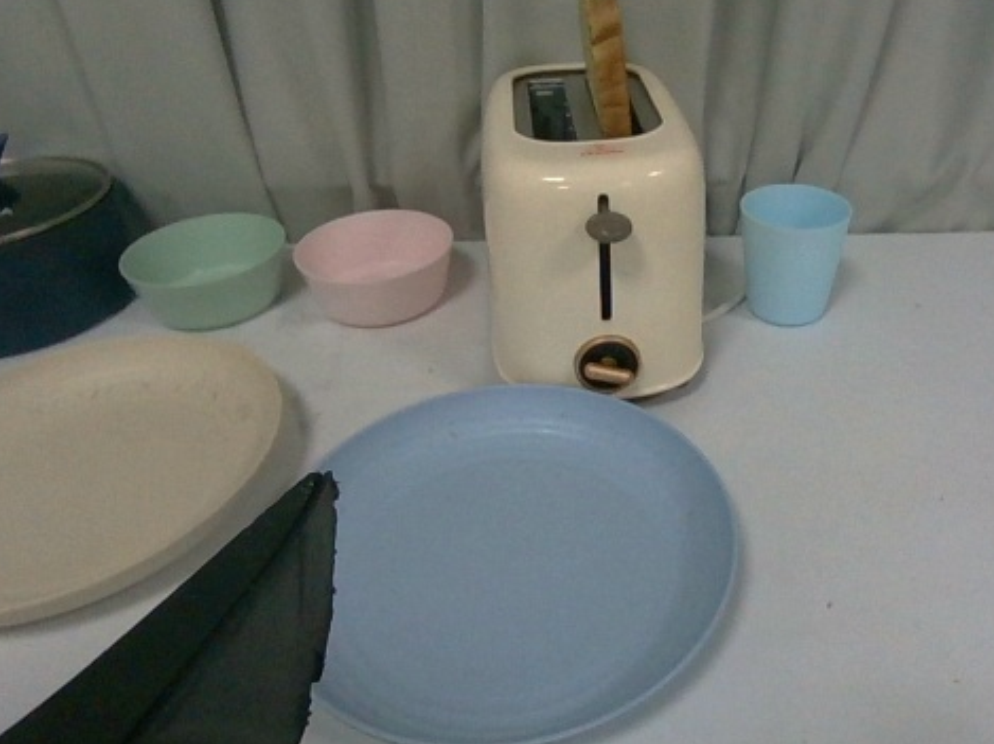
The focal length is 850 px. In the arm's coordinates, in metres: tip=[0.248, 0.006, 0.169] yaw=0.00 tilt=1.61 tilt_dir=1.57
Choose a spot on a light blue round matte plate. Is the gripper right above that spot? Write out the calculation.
Light blue round matte plate: at (537, 537)
Spot straight below the gripper: below the picture
Error right in the picture ≈ -0.036 m
Error up in the picture ≈ 0.246 m
Picture right, in the arm's axes = (cos(yaw), sin(yaw)) = (cos(0.00), sin(0.00)) = (1.000, 0.000)
Picture up, in the arm's axes = (-sin(yaw), cos(yaw)) = (0.000, 1.000)
Move = error right × picture right + error up × picture up = -0.036 × (1.000, 0.000) + 0.246 × (0.000, 1.000) = (-0.036, 0.246) m
Goal = tip + move = (0.248, 0.006) + (-0.036, 0.246) = (0.212, 0.252) m
Distance to move = √((-0.036)² + 0.246²) = 0.249 m
Lined up (within 0.02 m)? 0.249 ≥ 0.02, so no
